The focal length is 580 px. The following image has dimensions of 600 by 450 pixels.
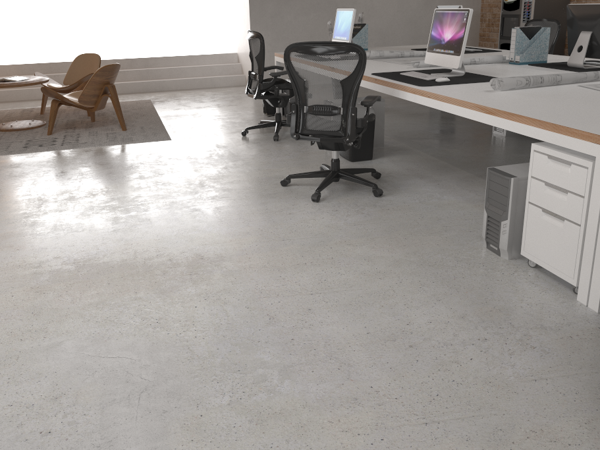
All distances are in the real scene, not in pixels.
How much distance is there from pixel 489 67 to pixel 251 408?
12.6 feet

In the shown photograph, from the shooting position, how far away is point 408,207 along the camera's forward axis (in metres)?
3.93

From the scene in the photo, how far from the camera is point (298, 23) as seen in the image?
9.40 meters

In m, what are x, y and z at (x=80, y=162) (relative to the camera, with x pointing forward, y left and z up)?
(5.28, 2.01, 0.57)

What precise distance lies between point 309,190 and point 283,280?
58.1 inches

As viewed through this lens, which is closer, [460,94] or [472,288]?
[472,288]

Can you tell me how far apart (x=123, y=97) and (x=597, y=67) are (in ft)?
22.3

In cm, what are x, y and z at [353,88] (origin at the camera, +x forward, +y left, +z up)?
(388, -36, 92)

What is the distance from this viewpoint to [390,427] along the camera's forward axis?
1.95 m

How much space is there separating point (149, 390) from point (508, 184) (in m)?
2.00

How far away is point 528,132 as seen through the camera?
284 centimetres

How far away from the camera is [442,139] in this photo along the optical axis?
5.78 meters

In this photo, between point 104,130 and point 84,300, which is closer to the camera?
point 84,300

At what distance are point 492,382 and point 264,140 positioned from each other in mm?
4193

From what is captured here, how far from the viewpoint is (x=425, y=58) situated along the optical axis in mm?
4515

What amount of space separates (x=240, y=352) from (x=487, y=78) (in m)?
2.86

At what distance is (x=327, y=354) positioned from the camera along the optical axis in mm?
2344

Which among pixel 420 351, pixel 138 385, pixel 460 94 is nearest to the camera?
pixel 138 385

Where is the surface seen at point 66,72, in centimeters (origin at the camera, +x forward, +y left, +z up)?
(959, 392, 256)

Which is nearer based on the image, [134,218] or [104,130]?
[134,218]

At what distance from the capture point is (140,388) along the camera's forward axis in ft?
7.12

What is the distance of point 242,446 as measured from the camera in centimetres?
189

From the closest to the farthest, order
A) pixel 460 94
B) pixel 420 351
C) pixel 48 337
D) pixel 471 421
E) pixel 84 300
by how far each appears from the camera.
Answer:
1. pixel 471 421
2. pixel 420 351
3. pixel 48 337
4. pixel 84 300
5. pixel 460 94
